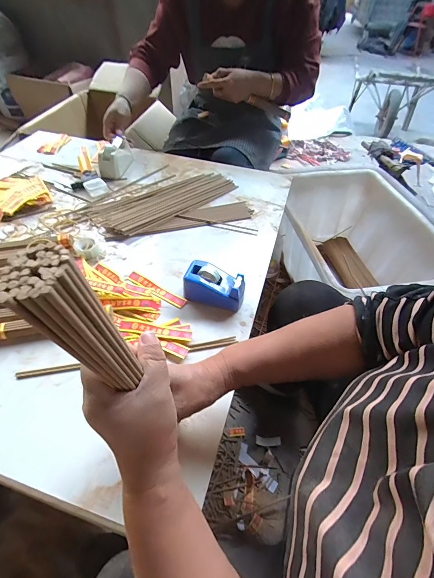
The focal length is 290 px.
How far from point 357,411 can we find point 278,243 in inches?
34.72

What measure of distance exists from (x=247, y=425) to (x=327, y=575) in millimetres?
630

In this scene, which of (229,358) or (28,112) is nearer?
(229,358)

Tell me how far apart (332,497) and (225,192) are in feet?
2.067

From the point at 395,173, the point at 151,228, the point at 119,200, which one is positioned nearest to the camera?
the point at 151,228

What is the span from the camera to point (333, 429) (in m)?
0.252

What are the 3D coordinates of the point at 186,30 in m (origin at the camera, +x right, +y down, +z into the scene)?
(-0.091, -0.773, 0.876)

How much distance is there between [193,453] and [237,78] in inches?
34.81

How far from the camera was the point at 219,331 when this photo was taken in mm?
466

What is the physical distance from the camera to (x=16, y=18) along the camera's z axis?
164.6 cm

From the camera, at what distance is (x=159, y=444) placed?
0.213m

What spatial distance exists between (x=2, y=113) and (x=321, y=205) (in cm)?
218.5

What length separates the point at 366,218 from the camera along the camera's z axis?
1073 millimetres

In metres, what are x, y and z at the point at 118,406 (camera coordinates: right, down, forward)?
(-0.068, 0.081, 0.203)

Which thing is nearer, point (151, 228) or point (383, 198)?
point (151, 228)

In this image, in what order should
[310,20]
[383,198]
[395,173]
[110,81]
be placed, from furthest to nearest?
[395,173]
[110,81]
[383,198]
[310,20]

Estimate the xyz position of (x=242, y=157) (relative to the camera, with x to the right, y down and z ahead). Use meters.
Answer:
(0.074, -0.383, 0.857)

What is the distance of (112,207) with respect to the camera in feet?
2.178

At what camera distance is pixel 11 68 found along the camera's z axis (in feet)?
5.712

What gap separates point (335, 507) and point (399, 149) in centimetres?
157.9

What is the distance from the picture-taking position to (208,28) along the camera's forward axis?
2.823ft

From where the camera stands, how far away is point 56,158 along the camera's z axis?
0.811m

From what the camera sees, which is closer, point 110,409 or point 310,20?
point 110,409
